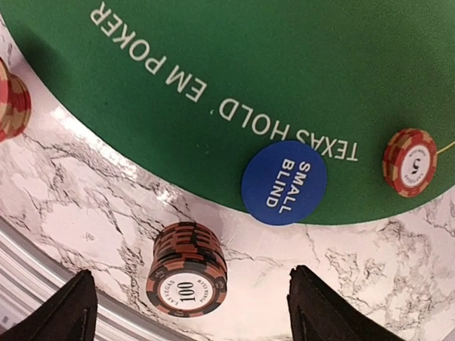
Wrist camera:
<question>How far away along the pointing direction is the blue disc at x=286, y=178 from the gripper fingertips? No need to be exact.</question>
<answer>6 centimeters</answer>
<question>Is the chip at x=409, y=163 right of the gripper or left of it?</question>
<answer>Right</answer>
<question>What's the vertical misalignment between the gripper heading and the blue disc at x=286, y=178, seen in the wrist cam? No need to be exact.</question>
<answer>Up: 1 centimeter</answer>
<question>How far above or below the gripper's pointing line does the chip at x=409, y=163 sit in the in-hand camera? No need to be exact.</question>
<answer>Up: 2 centimeters</answer>
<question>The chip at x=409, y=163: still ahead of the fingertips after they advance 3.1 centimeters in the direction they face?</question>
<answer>Yes</answer>
